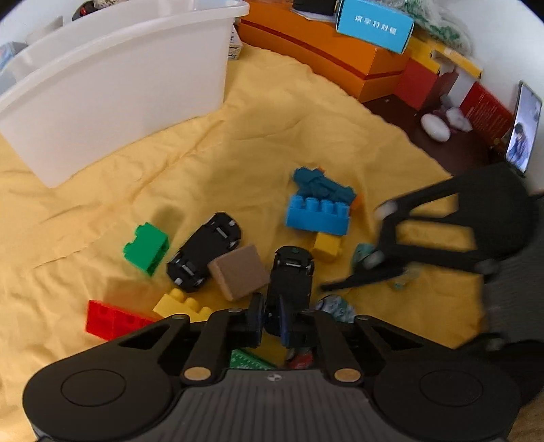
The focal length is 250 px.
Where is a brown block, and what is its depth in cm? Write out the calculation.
Location: (238, 272)
Edge pixels: (217, 284), (261, 261)
Span in pixels = √((261 − 217)² + (284 − 261)²) = 50 px
Physical span ≈ 3.2 cm
Depth = focal length × physical span ÷ span in pixels = 250 × 3.2 ÷ 50 = 16.0 cm
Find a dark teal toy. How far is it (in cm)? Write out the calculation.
Location: (321, 185)
Edge pixels: (293, 180), (354, 191)
Span in pixels = √((354 − 293)² + (191 − 180)²) = 62 px
Physical span ≈ 5.6 cm
Depth = focal length × physical span ÷ span in pixels = 250 × 5.6 ÷ 62 = 22.6 cm
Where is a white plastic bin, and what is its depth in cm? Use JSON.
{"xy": [119, 85], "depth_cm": 16.5}
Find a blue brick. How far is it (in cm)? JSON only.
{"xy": [318, 216], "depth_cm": 19.4}
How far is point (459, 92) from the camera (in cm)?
36.3
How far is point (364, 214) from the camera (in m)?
0.219
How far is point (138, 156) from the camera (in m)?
0.229
